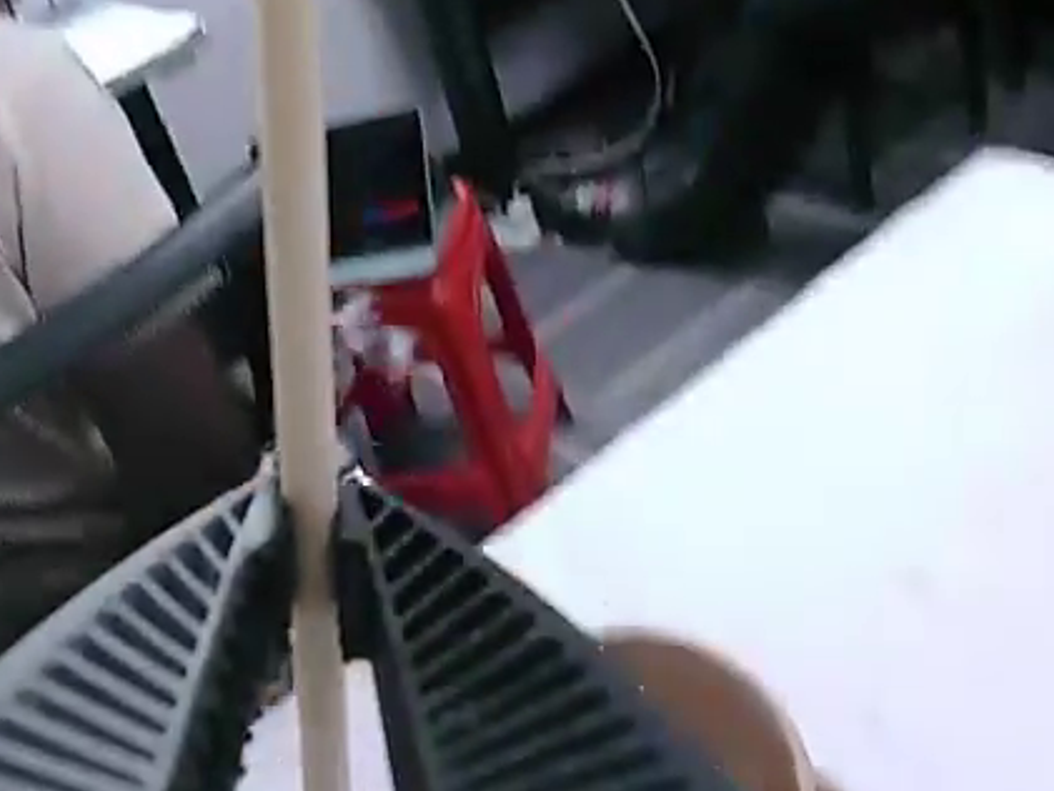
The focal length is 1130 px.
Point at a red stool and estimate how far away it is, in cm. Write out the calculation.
Position in the image: (504, 471)
Endpoints: (464, 183), (477, 521)
Apparent size = √((477 - 464)² + (521 - 183)²) = 338 px
Actual size ≈ 47.8 cm
Distance = focal length · actual size / apparent size = 1130 · 47.8 / 338 = 159.8 cm
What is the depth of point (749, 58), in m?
1.781
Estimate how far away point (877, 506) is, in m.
0.509
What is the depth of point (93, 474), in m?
0.717
